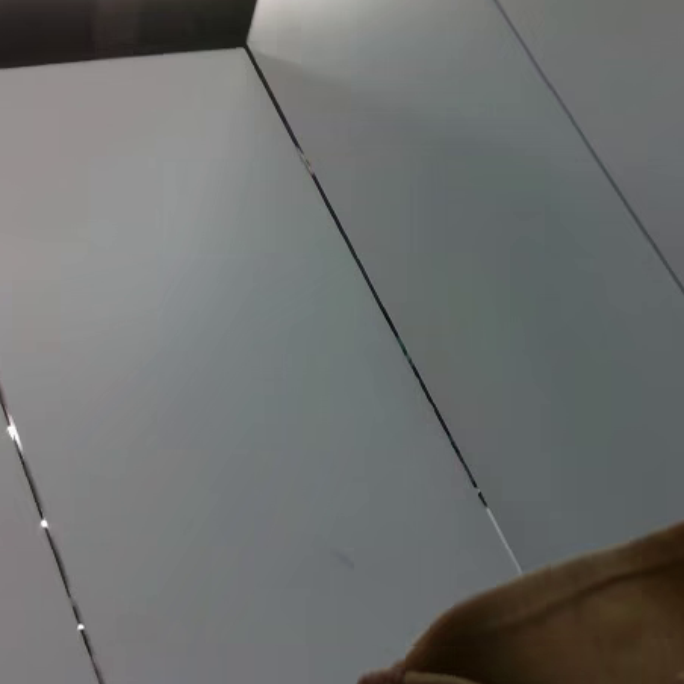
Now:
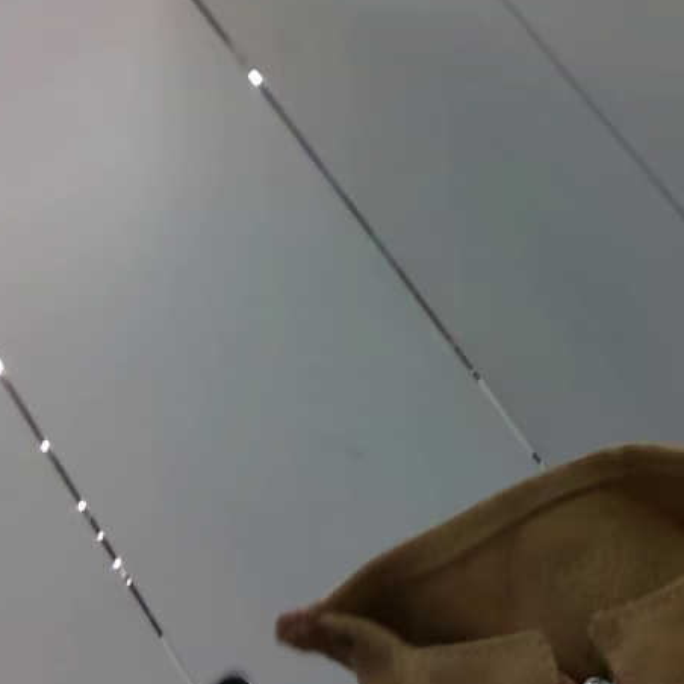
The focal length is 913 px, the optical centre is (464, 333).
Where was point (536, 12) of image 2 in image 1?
[606, 144]
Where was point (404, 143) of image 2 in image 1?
[452, 254]
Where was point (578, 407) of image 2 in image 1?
[587, 544]
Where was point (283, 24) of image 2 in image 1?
[353, 131]
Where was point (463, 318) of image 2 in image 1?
[481, 436]
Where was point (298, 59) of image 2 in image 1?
[361, 165]
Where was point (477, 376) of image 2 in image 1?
[482, 498]
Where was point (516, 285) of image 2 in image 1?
[542, 407]
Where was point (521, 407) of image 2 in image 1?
[525, 537]
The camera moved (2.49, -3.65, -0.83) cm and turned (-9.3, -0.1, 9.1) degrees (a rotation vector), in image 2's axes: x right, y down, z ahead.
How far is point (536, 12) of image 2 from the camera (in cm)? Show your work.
Same point in image 1: (606, 144)
Lens distortion: small
Without the rotation = (606, 144) rotated by (9.3, 0.1, -9.1) degrees = (569, -39)
Parallax in y = -39 - 12 = -51 px
Pixels from centre = -39 - 333 = -372 px
Depth = (focal length × move down - pixels from centre × move ahead) / parallax = (913 × (-3.65) - (-372) × (-0.83)) / (-51) = (-3332.45 - 308.76) / (-51) = -3641.21 / (-51) = 71.4 cm
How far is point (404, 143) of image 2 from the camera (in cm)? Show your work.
Same point in image 1: (452, 254)
Lens distortion: small
Without the rotation = (452, 254) rotated by (9.3, 0.1, -9.1) degrees = (429, 105)
Parallax in y = 105 - 143 = -38 px
Pixels from centre = 105 - 333 = -228 px
Depth = (focal length × move down - pixels from centre × move ahead) / parallax = (913 × (-3.65) - (-228) × (-0.83)) / (-38) = (-3332.45 - 189.24) / (-38) = -3521.69 / (-38) = 92.7 cm
